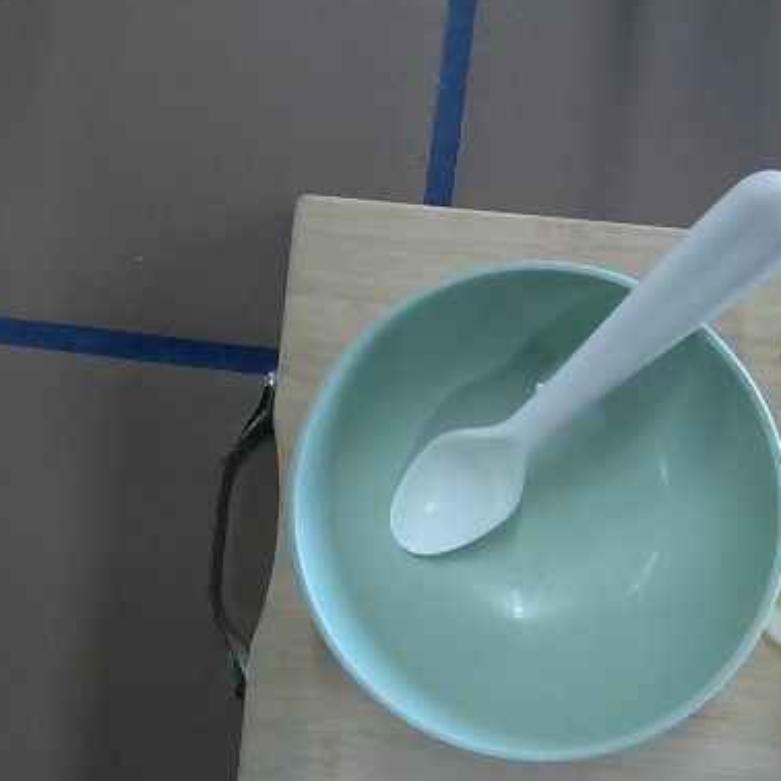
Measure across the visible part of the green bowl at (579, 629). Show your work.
True size ~ 13.5 cm
Edge pixels: (525, 263), (554, 758)
Size in the image = sqrt((554 - 525)**2 + (758 - 263)**2) = 496 px
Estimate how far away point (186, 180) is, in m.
0.35
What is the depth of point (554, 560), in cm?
31.0
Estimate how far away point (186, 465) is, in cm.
35.0
